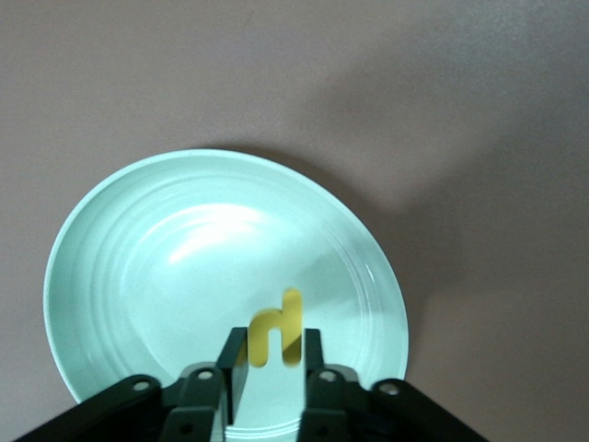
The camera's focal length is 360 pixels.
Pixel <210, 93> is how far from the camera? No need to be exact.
About 19 centimeters.
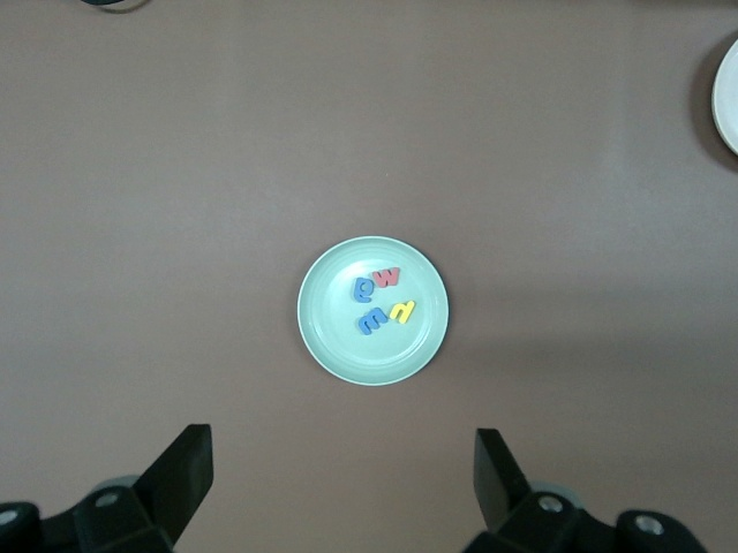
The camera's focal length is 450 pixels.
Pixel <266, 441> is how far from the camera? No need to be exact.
About 63 centimeters.
